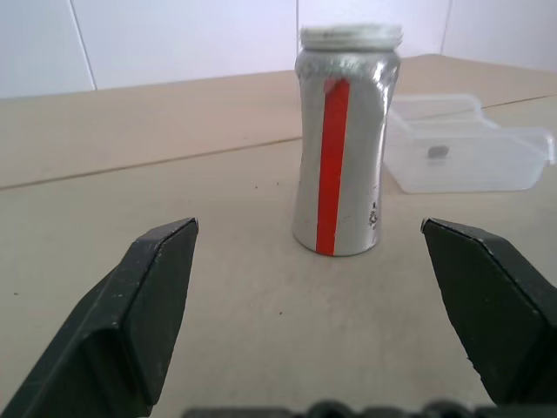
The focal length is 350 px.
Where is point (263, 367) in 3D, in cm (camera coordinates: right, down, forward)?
(-0.6, 6.0, 12.9)

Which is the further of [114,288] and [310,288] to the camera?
[310,288]

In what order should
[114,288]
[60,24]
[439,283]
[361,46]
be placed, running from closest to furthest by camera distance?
[114,288] < [439,283] < [361,46] < [60,24]

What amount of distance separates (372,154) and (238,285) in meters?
0.09

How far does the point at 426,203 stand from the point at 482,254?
16.4 cm

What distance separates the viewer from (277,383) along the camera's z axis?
0.12 m

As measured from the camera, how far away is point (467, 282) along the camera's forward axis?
0.08 metres

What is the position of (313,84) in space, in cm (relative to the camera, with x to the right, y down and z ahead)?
(1.4, -5.4, 14.8)

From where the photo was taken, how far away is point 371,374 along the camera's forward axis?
0.12 m

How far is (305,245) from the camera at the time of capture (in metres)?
0.19

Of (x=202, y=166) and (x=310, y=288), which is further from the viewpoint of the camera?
(x=202, y=166)

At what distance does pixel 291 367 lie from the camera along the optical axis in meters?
0.13

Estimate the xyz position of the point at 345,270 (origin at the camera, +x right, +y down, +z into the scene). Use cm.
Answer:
(3.4, 3.1, 17.6)

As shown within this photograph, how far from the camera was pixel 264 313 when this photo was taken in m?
0.15

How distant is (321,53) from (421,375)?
12.9 centimetres

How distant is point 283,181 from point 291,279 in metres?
0.11

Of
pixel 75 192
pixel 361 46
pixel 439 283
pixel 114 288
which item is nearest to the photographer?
pixel 114 288

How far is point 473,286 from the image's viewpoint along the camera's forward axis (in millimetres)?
78

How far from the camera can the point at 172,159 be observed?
0.32 m

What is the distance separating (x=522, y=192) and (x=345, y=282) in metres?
0.16

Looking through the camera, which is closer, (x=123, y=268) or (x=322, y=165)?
(x=123, y=268)

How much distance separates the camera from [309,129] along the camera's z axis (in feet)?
0.53

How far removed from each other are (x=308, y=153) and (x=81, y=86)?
63.3 centimetres
